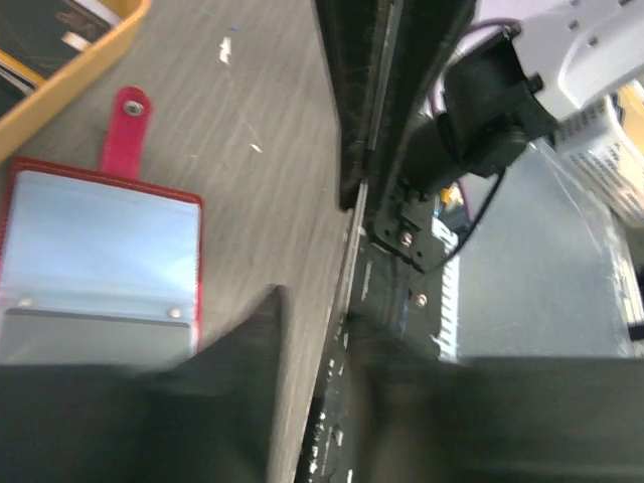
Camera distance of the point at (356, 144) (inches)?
4.4 inches.
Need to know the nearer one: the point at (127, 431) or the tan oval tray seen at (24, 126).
The point at (127, 431).
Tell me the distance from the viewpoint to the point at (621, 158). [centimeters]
68.9 centimeters.
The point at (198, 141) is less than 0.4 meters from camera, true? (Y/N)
Y.
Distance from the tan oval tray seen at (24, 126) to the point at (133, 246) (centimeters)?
7.7 centimeters.
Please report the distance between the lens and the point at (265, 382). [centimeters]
9.8 centimeters.
